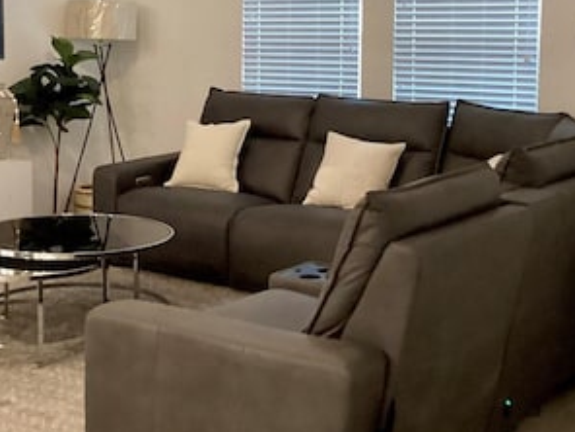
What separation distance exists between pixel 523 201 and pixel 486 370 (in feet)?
1.81

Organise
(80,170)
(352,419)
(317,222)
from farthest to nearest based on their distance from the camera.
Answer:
(80,170) > (317,222) > (352,419)

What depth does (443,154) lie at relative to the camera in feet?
18.1

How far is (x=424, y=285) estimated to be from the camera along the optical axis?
9.11 ft

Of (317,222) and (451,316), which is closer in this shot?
(451,316)

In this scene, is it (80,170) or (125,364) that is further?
(80,170)

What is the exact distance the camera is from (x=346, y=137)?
568 cm

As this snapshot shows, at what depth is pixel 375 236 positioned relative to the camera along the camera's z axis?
9.15ft

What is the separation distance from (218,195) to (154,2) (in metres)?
1.95

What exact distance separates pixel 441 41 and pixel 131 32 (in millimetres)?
2095

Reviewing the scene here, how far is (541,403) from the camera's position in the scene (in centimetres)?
398

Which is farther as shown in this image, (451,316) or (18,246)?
(18,246)

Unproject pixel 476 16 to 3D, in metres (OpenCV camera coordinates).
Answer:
(1.04, -1.10, 5.81)

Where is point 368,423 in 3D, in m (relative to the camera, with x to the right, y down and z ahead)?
(0.20, 0.52, 2.77)

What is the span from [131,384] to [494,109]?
9.63ft

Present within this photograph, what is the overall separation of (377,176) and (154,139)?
2238 mm

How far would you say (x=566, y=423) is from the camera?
12.8ft

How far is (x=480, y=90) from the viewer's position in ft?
19.2

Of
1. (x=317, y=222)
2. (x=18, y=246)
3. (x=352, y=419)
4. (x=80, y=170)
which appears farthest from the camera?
(x=80, y=170)

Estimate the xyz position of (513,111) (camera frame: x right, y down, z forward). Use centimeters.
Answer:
(112, -52, 530)

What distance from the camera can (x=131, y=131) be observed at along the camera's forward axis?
723cm

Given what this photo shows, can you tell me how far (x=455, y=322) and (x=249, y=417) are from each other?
0.63 meters

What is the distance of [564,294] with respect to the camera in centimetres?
386
